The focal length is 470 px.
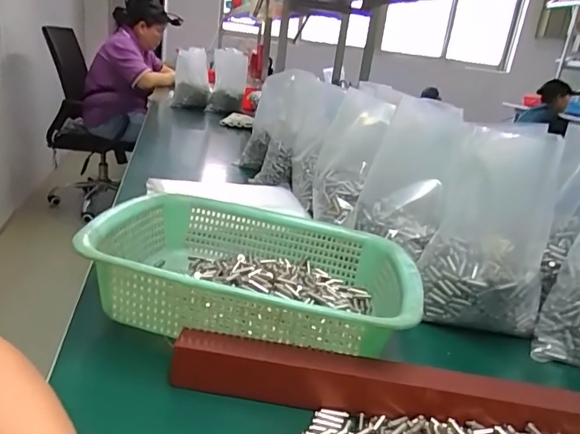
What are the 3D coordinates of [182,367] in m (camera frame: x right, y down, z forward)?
(-0.082, 0.115, 0.355)

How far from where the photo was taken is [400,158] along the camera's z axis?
0.659 m

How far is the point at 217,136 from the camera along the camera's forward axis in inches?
65.76

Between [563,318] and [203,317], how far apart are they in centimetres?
36.7

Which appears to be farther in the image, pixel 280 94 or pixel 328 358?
pixel 280 94

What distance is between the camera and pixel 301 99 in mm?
894

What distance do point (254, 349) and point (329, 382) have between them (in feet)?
0.204

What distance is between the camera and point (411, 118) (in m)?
0.639

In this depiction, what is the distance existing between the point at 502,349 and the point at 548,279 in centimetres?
11.4

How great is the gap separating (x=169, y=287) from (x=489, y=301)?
0.321 m

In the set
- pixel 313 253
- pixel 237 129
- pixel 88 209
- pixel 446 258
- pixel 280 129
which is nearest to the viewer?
pixel 446 258

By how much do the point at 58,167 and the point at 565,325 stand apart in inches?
103.98

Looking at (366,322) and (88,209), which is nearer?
(366,322)

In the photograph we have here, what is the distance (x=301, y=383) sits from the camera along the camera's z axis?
1.165 ft

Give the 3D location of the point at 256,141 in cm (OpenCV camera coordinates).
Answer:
(-7.3, -16.3, 100.9)

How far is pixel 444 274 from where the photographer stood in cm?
50.3

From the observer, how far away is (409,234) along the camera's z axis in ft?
1.898

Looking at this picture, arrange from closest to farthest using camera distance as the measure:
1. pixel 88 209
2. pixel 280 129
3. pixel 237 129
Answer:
pixel 280 129
pixel 237 129
pixel 88 209

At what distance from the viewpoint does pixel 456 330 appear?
0.517m

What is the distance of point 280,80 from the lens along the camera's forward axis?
96.6 cm

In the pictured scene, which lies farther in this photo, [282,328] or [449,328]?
[449,328]

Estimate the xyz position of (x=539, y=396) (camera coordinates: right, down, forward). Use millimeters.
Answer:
(188, 135, 351)

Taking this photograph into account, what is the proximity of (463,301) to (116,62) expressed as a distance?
7.349 ft
